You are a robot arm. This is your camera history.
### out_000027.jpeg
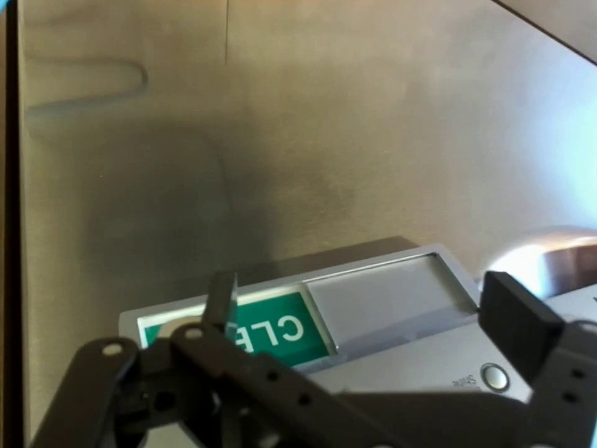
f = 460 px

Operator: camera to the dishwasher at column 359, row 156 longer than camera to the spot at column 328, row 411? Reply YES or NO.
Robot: YES
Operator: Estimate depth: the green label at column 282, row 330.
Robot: The camera is 20.6 cm from the green label at column 282, row 330.
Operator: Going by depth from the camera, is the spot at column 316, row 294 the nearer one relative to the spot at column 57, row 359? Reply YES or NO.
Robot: NO
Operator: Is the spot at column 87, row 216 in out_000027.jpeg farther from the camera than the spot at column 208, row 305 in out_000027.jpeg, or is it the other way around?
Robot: It's the spot at column 87, row 216 in out_000027.jpeg.
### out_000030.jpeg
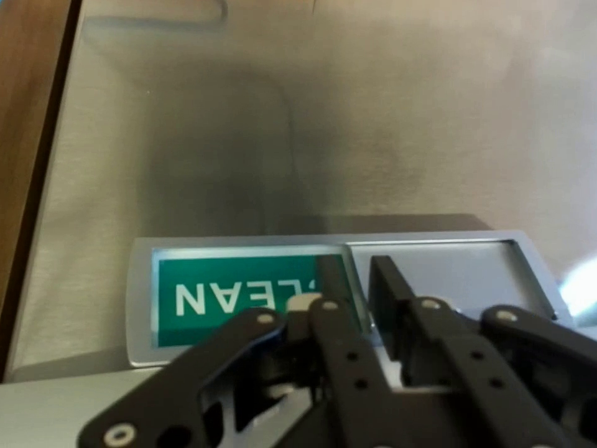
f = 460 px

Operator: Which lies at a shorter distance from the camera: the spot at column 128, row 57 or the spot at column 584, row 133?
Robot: The spot at column 128, row 57 is the nearer one.
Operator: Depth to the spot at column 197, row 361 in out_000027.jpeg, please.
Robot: 10.3 cm from the camera.
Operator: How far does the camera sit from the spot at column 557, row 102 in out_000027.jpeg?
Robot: Around 44.5 cm.
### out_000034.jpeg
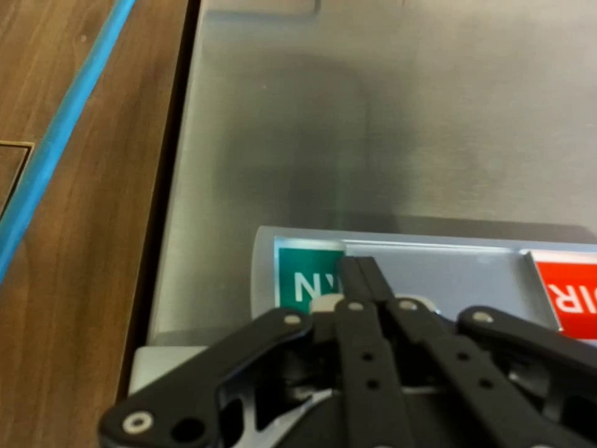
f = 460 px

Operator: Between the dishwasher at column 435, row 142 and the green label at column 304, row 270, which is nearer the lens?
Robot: The green label, it seems.
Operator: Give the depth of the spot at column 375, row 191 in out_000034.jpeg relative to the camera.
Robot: I'd say 22.2 cm.
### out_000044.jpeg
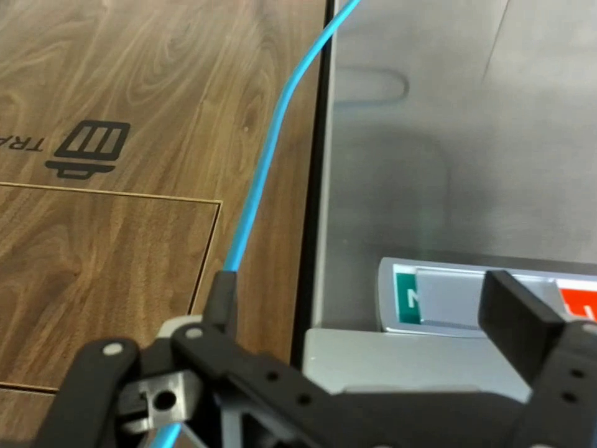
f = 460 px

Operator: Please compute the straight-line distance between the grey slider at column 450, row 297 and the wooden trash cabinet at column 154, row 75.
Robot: Around 36.1 cm.
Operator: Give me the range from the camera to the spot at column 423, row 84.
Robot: I'd say 44.3 cm.
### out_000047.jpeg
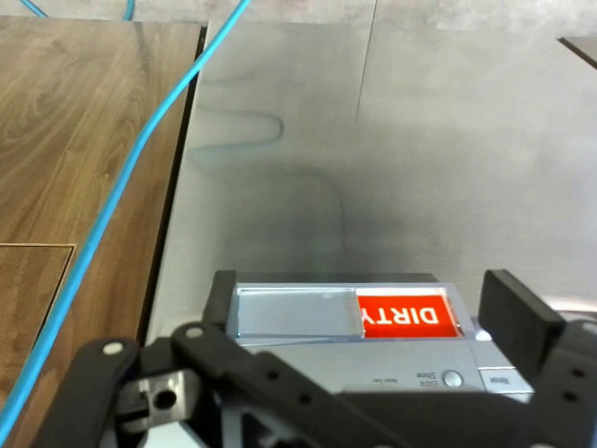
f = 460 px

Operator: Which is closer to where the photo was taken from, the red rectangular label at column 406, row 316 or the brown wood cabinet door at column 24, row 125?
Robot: It's the red rectangular label.
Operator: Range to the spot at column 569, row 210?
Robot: About 42.9 cm from the camera.
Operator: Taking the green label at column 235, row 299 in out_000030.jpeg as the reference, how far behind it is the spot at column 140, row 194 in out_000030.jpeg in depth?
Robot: by 2.7 cm
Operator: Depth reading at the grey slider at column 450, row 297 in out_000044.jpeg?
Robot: I'd say 26.9 cm.
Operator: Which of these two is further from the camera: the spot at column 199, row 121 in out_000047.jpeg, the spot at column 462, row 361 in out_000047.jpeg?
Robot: Looks like the spot at column 199, row 121 in out_000047.jpeg.
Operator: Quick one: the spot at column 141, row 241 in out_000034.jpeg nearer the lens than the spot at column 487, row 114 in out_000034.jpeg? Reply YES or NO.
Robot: YES
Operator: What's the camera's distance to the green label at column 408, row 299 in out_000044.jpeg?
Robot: 26.7 cm from the camera.
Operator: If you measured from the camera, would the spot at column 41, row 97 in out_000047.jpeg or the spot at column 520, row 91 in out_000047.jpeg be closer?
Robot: The closer one is the spot at column 41, row 97 in out_000047.jpeg.
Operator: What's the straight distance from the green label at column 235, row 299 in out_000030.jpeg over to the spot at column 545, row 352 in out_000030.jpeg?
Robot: Roughly 10.0 cm in a straight line.
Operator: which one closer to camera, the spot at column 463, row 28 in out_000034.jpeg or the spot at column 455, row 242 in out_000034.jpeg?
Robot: I'd say the spot at column 455, row 242 in out_000034.jpeg.
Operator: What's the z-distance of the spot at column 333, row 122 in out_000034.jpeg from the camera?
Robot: 24.6 cm, roughly.
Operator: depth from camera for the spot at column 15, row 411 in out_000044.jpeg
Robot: 23.3 cm.
